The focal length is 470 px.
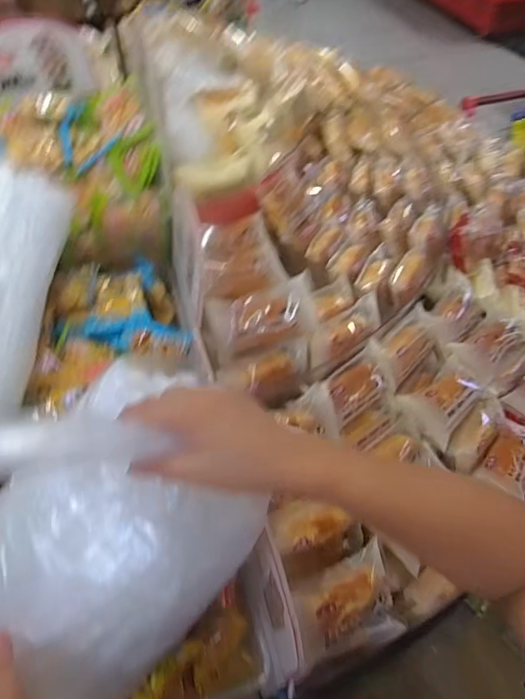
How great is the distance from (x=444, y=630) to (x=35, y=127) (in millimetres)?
1137

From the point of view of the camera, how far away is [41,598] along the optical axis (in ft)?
1.323

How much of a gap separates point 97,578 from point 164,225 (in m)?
0.522

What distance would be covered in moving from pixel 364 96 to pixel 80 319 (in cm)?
82.3

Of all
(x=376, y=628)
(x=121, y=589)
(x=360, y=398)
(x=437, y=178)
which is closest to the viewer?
(x=121, y=589)

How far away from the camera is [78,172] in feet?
2.319

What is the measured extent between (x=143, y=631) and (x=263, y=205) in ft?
2.079

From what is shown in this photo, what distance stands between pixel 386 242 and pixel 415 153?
0.352 meters

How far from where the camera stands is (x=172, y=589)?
1.292 ft

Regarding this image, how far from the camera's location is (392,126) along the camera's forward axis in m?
1.059

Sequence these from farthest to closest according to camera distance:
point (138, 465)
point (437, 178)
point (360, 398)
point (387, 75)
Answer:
point (387, 75), point (437, 178), point (360, 398), point (138, 465)

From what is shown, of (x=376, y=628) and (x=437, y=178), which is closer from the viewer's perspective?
(x=376, y=628)

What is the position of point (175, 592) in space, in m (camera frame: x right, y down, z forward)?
(-0.074, 0.207, 0.397)

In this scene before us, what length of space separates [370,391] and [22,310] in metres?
0.455

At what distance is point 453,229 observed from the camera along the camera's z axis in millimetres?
855

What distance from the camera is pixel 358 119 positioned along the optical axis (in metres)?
1.033

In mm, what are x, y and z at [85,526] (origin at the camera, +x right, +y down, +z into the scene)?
(-152, 152, 400)

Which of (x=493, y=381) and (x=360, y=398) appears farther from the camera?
(x=493, y=381)

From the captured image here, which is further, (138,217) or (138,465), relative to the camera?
(138,217)

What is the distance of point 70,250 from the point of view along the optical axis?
715mm

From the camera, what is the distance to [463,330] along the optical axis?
78.5 centimetres

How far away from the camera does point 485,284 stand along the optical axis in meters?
0.841

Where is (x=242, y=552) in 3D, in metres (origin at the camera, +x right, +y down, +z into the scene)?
(-0.018, 0.182, 0.418)
